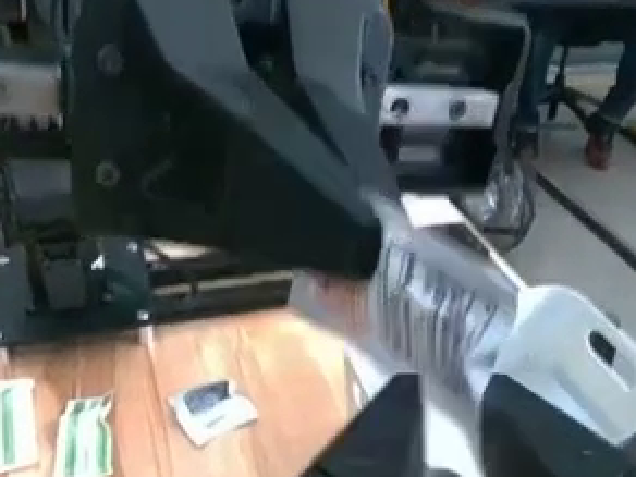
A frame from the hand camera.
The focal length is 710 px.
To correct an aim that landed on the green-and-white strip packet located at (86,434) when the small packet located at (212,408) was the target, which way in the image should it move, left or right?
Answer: right
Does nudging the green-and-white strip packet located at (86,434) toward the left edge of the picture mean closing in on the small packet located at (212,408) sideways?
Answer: no
